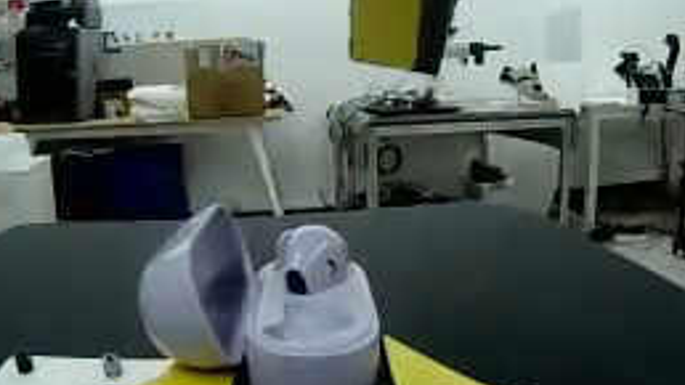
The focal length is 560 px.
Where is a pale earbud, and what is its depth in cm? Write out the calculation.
Location: (311, 253)
Opposite edges: (277, 260), (349, 260)
Size in the image = 349 - 277 = 72 px
Physical size ≈ 1.5 cm
Distance from the camera = focal length · physical size / size in the image = 560 · 1.5 / 72 = 11.7 cm
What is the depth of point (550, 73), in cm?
261.5
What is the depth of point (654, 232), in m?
2.80
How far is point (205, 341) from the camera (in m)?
0.09
